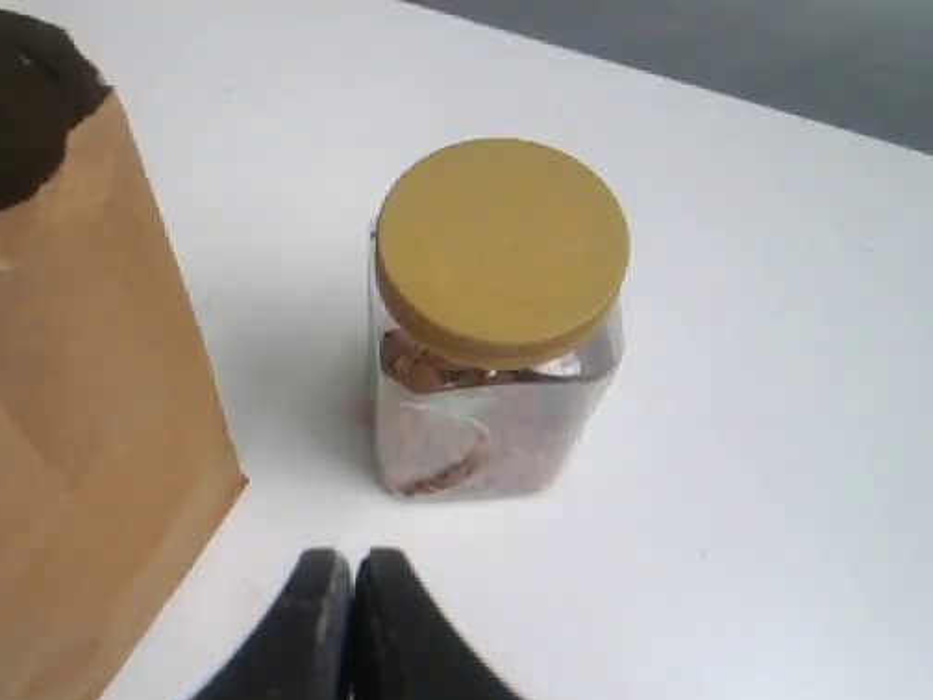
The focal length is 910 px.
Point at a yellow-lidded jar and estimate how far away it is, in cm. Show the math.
Location: (498, 258)
Opposite edges: (373, 318), (619, 318)
Size in pixels = 619 − 373 = 246 px
Actual size ≈ 9.2 cm
Depth = focal length × actual size / size in pixels = 910 × 9.2 / 246 = 34.0 cm
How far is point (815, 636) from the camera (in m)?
0.426
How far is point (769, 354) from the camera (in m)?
0.491
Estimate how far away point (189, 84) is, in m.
0.587
